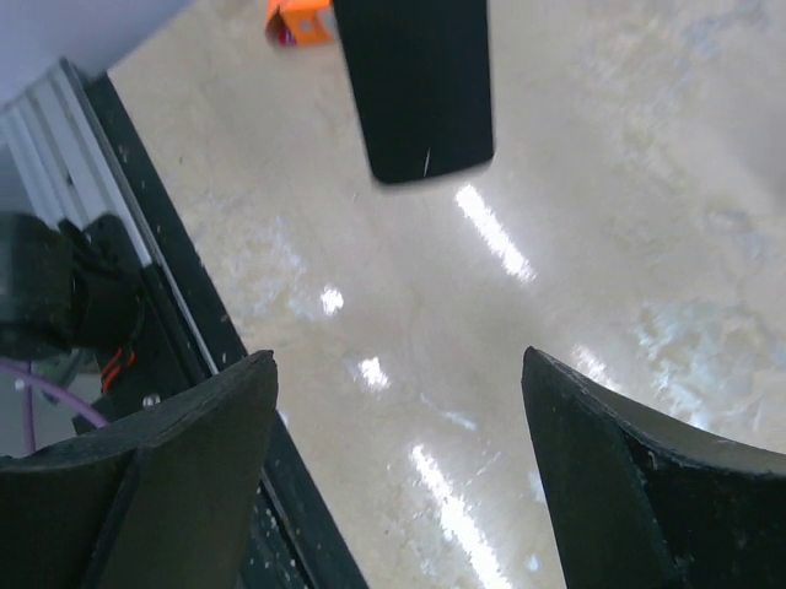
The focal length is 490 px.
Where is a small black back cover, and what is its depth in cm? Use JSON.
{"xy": [415, 54], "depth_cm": 12.1}
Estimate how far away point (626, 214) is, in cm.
33.7
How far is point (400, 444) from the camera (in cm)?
34.8
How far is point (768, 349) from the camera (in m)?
0.300
